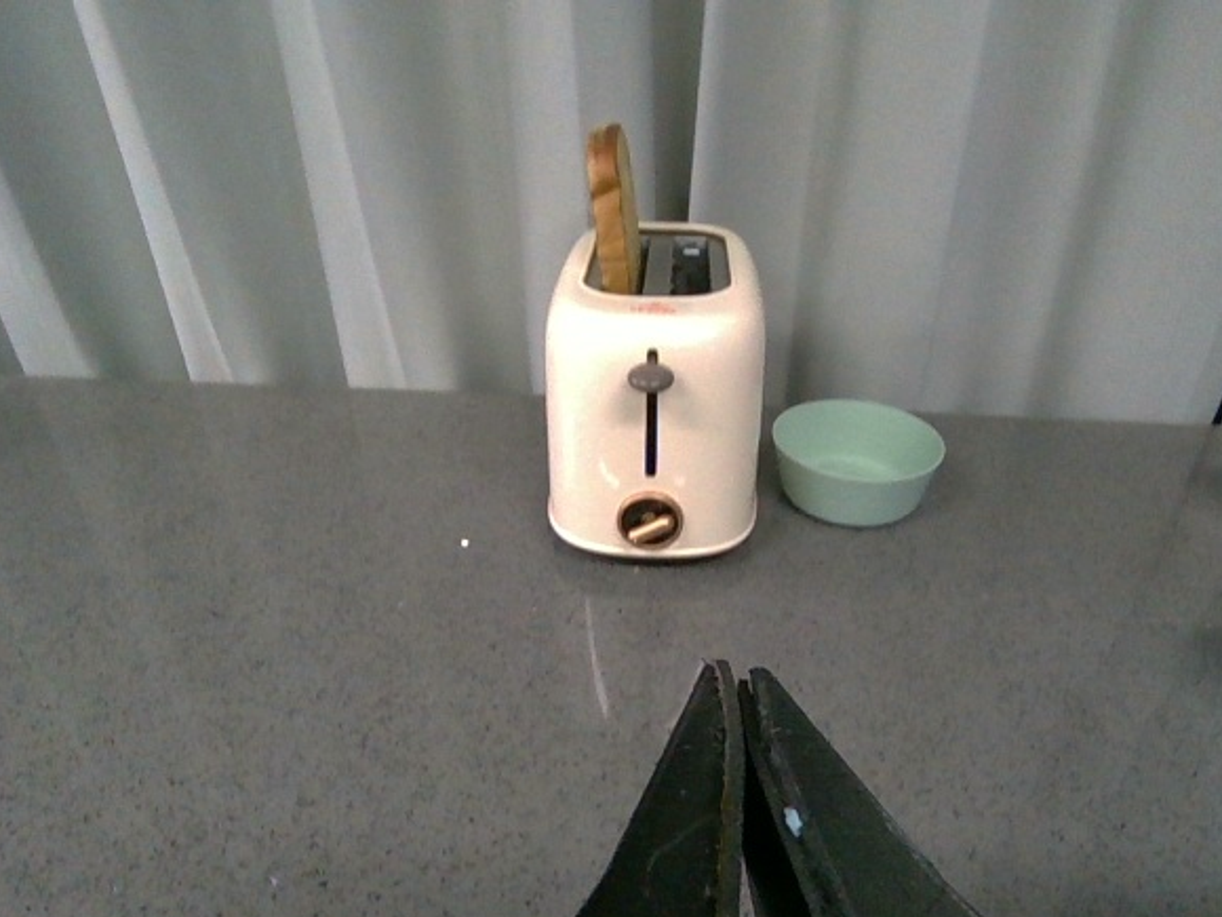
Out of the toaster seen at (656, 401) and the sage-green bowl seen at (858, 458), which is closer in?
The toaster.
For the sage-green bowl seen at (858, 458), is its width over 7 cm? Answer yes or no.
Yes.
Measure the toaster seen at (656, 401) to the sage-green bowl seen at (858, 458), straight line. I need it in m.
About 0.248 m.
